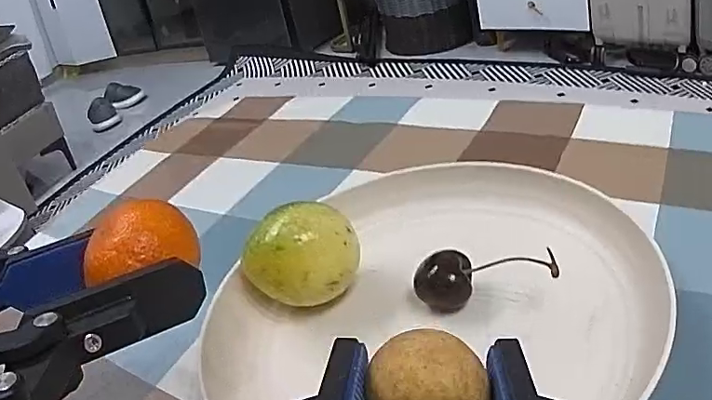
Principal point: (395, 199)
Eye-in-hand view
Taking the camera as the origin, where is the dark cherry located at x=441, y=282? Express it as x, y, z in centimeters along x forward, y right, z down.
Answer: [24.3, 0.7, 2.6]
